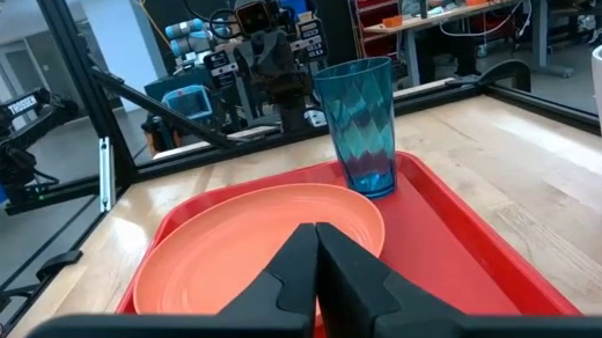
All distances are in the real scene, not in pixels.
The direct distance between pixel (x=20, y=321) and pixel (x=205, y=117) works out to 2254 mm.
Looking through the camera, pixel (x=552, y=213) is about 366 mm away.
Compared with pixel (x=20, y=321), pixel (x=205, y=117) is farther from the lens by 2164 mm.
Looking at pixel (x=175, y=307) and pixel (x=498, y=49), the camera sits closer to pixel (x=175, y=307).
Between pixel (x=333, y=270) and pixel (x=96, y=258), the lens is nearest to pixel (x=333, y=270).
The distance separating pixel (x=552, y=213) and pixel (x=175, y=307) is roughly 362 mm.
